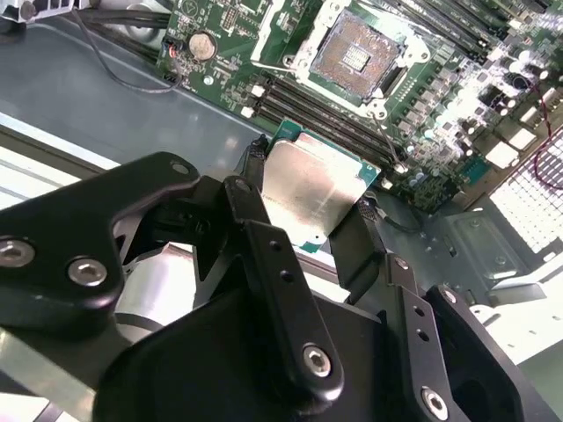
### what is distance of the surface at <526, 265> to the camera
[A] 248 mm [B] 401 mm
A

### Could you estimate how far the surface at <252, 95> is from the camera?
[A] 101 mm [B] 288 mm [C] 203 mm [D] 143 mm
B

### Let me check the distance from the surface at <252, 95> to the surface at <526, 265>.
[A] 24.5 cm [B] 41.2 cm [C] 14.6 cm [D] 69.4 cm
A

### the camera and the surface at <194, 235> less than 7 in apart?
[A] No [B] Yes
B

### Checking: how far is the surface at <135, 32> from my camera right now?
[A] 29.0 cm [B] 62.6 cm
A

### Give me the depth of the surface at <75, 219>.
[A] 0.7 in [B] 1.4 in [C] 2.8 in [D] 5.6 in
C

